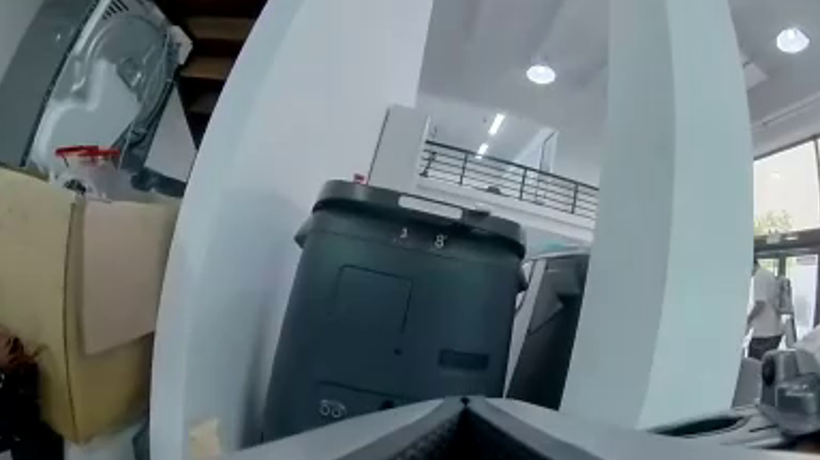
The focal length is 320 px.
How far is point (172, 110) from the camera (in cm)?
169.6
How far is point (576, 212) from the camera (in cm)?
648.9
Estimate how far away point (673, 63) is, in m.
0.472
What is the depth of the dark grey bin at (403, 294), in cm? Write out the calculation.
Physical span ≈ 51.4 cm
Edge pixels: (287, 307), (508, 347)
Span in pixels = √((508 − 287)² + (347 − 307)²) = 225 px
Depth = focal length × physical span / span in pixels = 320 × 51.4 / 225 = 73.1 cm
